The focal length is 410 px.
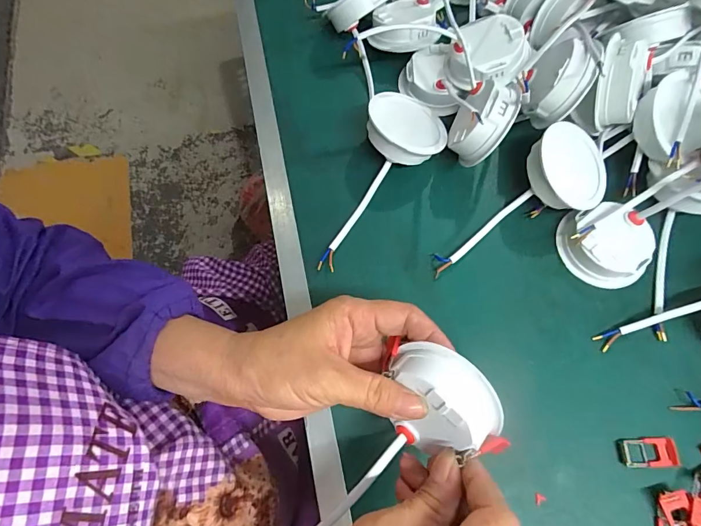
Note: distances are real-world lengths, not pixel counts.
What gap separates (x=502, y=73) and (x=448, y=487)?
31.5cm

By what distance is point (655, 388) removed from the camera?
0.981 feet

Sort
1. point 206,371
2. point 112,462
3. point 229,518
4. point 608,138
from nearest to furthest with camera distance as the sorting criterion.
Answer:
1. point 112,462
2. point 206,371
3. point 229,518
4. point 608,138

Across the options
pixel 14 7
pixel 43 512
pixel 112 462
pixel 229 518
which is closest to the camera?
pixel 43 512

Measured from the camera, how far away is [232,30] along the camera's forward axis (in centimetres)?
136.3

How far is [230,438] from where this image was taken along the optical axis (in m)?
0.336

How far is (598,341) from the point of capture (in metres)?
0.311

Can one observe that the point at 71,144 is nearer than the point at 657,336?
No

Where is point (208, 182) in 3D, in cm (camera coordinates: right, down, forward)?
(-43.4, -24.6, 125.1)

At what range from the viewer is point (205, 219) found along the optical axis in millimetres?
1206

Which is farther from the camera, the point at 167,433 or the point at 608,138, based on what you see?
the point at 608,138

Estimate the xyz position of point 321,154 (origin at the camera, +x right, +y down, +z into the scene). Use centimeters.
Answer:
(-2.7, -10.0, 37.6)

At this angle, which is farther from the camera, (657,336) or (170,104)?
(170,104)

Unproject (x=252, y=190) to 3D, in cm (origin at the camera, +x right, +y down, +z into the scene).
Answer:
(-25.9, -19.2, 108.5)

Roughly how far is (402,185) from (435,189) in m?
0.029

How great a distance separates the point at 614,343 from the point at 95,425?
345 millimetres

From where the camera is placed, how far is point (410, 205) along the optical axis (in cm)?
35.6

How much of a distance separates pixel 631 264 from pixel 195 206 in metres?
1.146

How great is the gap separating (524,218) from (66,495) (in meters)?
0.348

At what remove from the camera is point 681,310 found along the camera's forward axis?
300 mm

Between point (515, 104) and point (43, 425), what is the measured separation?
13.77 inches

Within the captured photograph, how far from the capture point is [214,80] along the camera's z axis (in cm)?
145.8

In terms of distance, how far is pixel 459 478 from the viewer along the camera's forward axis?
0.682 ft
